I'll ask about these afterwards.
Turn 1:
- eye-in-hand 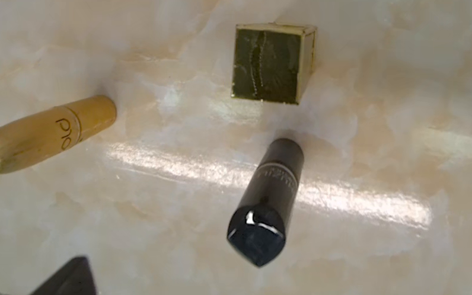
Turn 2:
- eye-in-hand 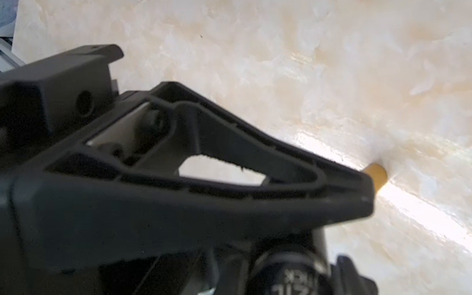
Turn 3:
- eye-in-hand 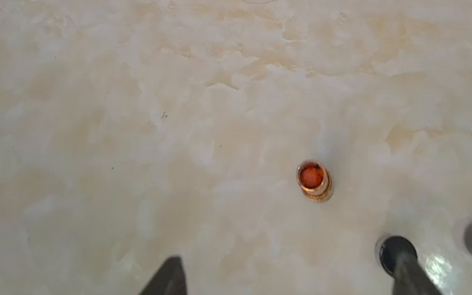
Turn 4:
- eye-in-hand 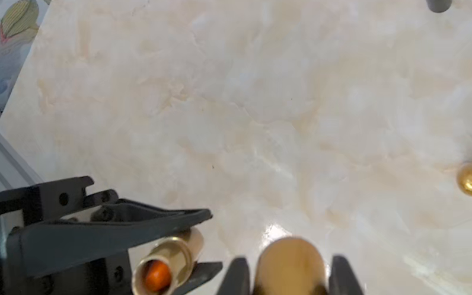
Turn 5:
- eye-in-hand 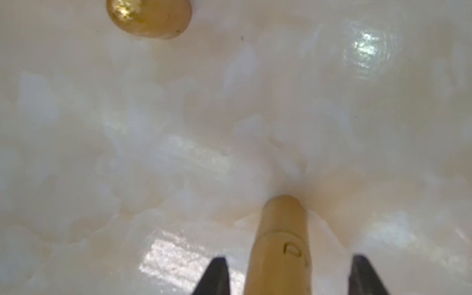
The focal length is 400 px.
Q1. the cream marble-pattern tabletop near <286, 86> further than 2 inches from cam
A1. Yes.

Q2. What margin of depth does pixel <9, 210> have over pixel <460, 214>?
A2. 1.1 inches.

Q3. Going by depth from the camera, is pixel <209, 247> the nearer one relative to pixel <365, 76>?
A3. No.

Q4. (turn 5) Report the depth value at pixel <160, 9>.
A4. 4.9 inches.

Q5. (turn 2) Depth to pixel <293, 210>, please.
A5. 3.7 inches.

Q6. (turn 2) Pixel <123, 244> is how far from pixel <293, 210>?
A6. 1.4 inches.

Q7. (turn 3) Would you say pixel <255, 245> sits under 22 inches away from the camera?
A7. Yes.

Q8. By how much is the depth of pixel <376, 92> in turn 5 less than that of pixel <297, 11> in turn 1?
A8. 1.8 inches.

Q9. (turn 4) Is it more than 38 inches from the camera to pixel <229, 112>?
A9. No.

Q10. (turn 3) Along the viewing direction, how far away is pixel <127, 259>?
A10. 11.9 inches.

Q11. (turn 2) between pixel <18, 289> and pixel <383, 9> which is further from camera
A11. Pixel <383, 9>.

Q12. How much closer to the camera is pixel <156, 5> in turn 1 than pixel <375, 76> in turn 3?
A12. 2.8 inches.

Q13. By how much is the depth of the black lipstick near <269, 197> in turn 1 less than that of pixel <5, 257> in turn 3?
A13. 6.8 inches.

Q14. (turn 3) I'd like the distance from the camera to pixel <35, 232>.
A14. 12.7 inches.

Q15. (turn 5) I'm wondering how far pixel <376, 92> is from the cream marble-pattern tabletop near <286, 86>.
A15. 1.4 inches.

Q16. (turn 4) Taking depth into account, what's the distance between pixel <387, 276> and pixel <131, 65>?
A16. 14.1 inches.

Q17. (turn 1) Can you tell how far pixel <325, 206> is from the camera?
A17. 8.4 inches.

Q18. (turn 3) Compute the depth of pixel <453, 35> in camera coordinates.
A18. 10.5 inches.

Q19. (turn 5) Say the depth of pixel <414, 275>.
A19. 6.2 inches.

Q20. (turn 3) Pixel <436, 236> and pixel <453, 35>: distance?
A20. 5.2 inches.

